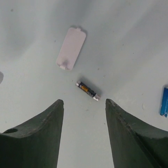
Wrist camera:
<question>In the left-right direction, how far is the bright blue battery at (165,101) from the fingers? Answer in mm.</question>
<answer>119 mm right.</answer>
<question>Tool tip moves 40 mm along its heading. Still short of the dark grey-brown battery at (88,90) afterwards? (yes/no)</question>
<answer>Yes.</answer>
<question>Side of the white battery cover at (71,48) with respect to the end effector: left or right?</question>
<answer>Left.</answer>
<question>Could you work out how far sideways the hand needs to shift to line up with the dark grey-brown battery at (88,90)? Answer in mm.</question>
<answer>6 mm right.</answer>
